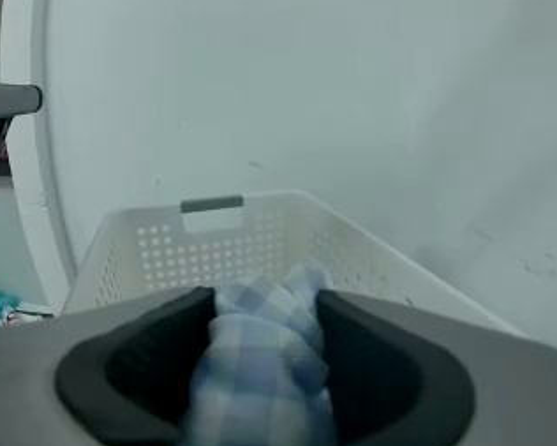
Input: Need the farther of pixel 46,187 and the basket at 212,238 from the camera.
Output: Pixel 46,187.
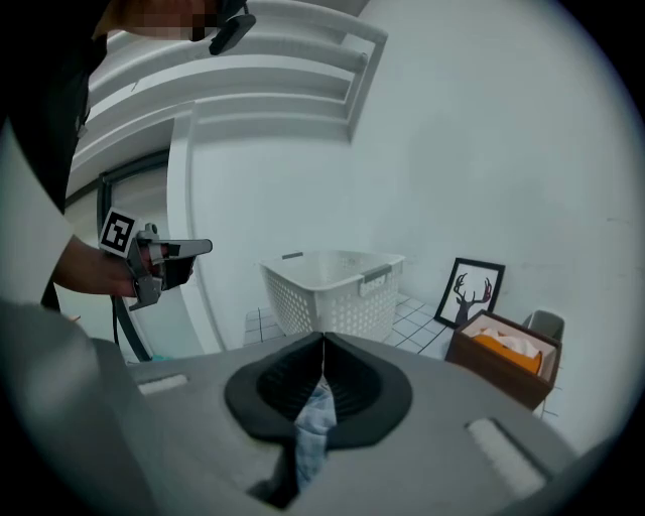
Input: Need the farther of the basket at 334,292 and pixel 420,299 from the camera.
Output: Pixel 420,299.
